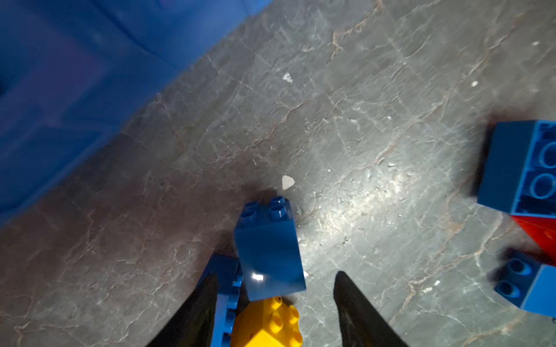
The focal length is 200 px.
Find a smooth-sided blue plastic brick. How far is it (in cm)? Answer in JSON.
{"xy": [265, 236], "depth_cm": 10.0}
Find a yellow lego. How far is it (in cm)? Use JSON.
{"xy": [265, 326], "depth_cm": 11.2}
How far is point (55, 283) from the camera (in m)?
0.138
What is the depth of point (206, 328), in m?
0.082
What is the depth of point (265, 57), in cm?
11.4
